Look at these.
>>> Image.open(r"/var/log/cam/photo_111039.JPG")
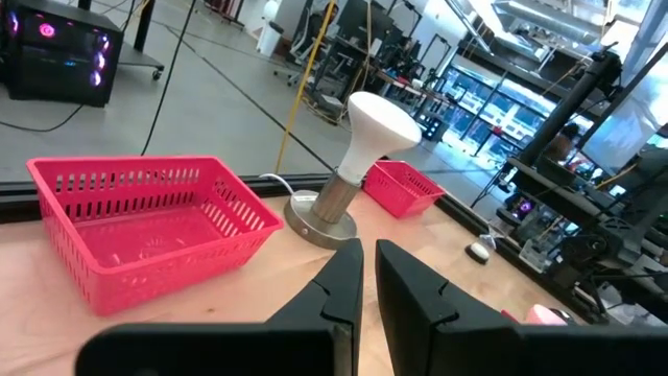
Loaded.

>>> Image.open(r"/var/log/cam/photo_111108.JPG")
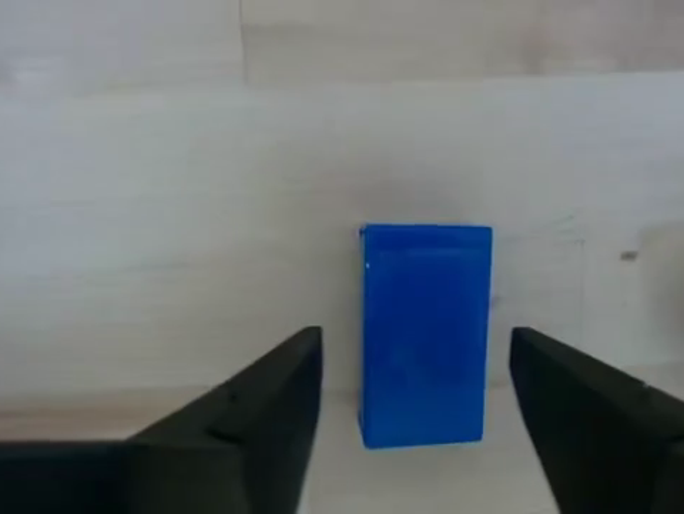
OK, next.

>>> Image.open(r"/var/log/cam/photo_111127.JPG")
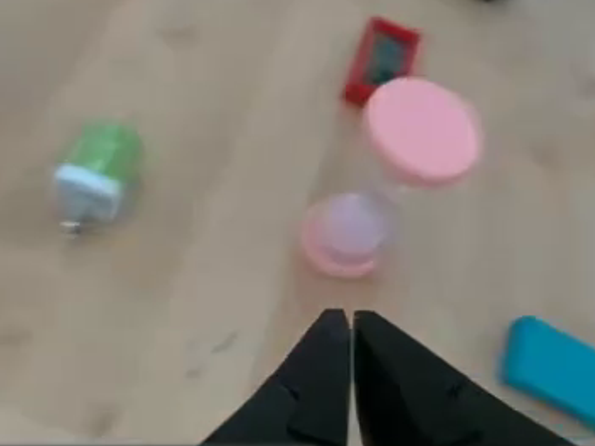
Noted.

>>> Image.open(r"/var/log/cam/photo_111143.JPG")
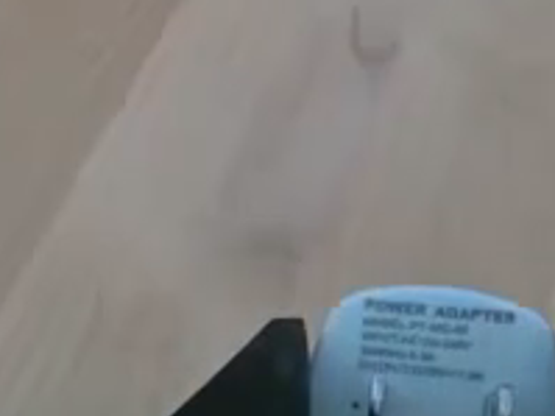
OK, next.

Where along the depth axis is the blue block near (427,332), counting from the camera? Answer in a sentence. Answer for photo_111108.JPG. Seen from the camera, the blue block near (427,332) lies at a depth of 111 mm.
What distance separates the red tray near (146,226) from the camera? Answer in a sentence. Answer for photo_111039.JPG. Measured from the camera, the red tray near (146,226) is 293 mm away.
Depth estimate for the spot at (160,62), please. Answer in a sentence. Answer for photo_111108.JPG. The spot at (160,62) has a depth from the camera of 123 mm.
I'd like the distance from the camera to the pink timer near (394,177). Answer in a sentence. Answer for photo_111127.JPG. The range from the camera to the pink timer near (394,177) is 193 mm.
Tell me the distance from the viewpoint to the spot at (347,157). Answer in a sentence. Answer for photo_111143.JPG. Relative to the camera, the spot at (347,157) sits at a depth of 184 mm.
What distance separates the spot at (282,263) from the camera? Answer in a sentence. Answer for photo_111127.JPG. From where the picture was taken, the spot at (282,263) is about 268 mm away.
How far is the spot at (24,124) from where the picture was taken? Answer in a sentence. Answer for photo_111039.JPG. Relative to the camera, the spot at (24,124) sits at a depth of 1621 mm.
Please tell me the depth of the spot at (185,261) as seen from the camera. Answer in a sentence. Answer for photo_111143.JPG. Judging by eye, the spot at (185,261) is 174 mm from the camera.
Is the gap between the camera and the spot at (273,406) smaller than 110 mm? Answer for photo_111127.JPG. yes
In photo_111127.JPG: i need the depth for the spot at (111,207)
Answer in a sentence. Measured from the camera, the spot at (111,207) is 240 mm away.
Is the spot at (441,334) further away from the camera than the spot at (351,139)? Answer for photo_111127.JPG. no
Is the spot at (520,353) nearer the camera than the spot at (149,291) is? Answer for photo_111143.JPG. yes
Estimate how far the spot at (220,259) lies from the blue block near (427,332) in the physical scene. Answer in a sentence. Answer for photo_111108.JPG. Measured in 3D, the distance from the blue block near (427,332) to the spot at (220,259) is 61 mm.
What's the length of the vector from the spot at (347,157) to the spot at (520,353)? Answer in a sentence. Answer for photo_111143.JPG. distance from the spot at (347,157) to the spot at (520,353) is roughly 91 mm
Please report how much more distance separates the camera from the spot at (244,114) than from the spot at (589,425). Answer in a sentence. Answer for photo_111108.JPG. From the viewpoint, the spot at (244,114) is farther than the spot at (589,425) by approximately 56 mm.
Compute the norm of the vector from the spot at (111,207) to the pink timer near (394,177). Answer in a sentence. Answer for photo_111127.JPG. The distance of the spot at (111,207) from the pink timer near (394,177) is about 125 mm.
